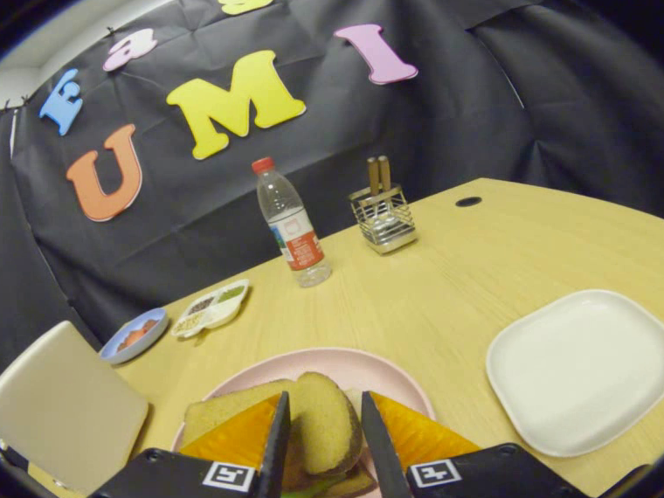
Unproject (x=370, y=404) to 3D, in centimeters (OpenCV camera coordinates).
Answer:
(1.9, 8.7, 11.7)

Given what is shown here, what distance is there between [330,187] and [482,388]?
71.3cm

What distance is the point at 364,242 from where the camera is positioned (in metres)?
0.55

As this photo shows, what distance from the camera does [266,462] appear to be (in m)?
0.07

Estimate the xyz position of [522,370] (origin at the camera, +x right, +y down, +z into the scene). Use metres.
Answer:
(0.134, 0.094, 0.144)

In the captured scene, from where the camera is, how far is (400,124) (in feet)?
2.48

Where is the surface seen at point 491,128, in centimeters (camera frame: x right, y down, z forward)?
(51.3, -46.0, 72.5)

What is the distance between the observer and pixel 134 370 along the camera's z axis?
1.219 ft

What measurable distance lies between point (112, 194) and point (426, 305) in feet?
3.07

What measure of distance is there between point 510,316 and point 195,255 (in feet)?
2.63

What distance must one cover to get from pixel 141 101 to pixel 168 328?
0.81 metres

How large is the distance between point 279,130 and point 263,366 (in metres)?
0.72

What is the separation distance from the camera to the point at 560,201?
377mm

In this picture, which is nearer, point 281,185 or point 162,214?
point 281,185

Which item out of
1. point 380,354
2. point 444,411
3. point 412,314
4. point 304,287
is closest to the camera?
point 444,411

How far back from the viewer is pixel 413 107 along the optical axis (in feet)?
2.43

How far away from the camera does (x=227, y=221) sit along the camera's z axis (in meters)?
0.77

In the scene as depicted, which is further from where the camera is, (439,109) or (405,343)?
(439,109)

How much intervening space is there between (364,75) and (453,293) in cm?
78.1

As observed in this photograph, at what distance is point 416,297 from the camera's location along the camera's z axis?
0.30 metres

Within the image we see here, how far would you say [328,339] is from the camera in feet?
0.96

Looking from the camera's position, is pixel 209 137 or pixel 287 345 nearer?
pixel 287 345

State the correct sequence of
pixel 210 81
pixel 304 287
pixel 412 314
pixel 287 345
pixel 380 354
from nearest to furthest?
pixel 380 354 → pixel 412 314 → pixel 287 345 → pixel 304 287 → pixel 210 81
